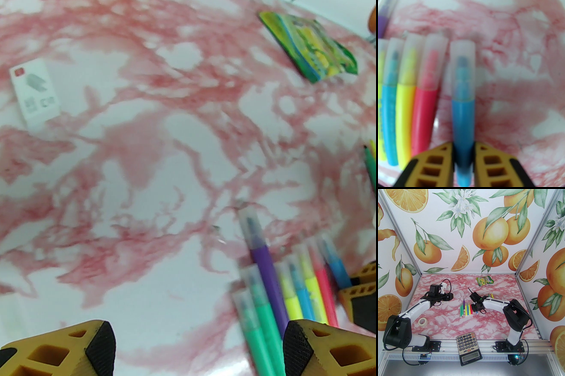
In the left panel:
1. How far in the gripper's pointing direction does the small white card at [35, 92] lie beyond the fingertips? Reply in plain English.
Roughly 143 mm ahead of the tips.
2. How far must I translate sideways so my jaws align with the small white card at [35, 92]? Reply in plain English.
Approximately 111 mm to the left.
